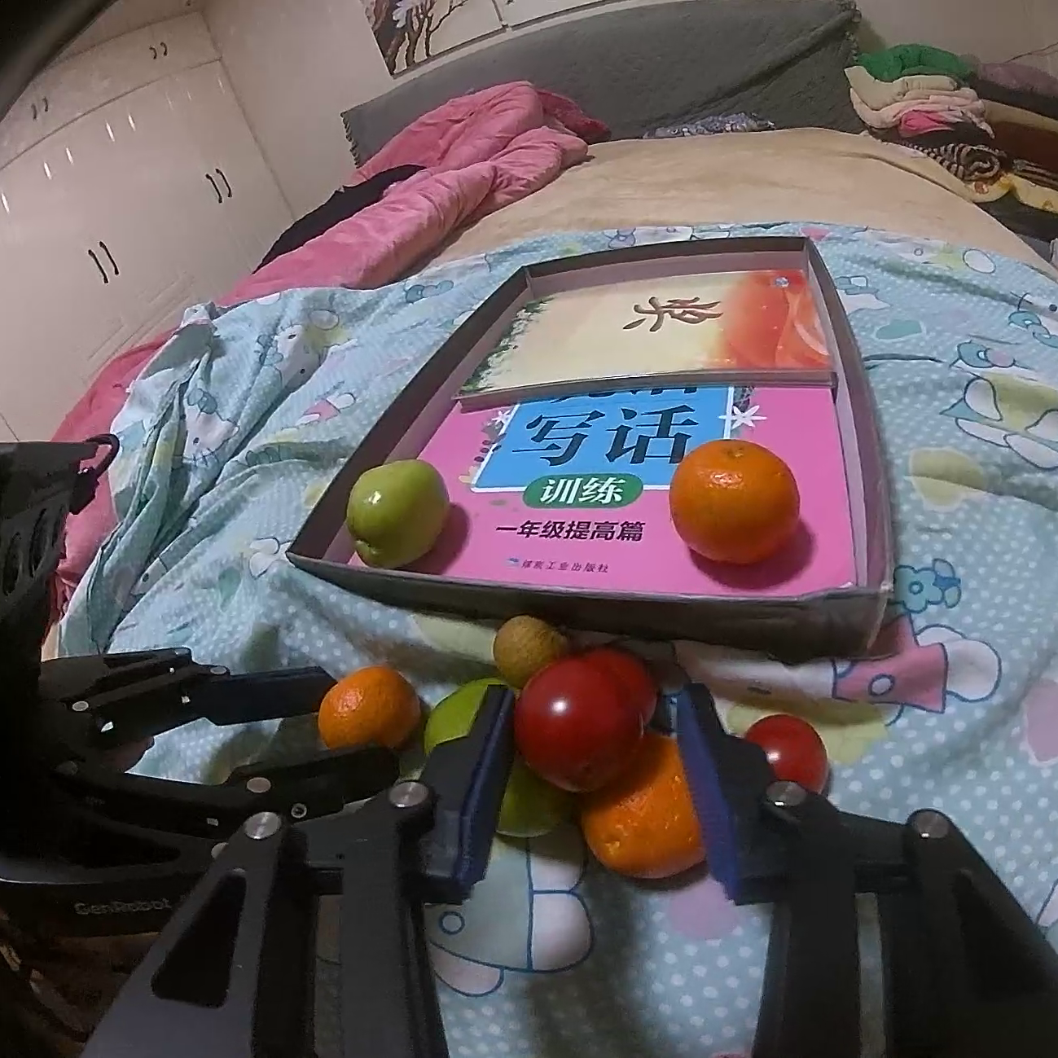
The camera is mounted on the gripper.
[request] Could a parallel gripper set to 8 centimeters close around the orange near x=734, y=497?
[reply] Yes
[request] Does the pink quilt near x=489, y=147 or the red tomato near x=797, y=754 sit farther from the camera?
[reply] The pink quilt
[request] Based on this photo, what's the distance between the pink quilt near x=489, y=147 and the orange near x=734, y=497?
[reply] Approx. 154.8 centimeters
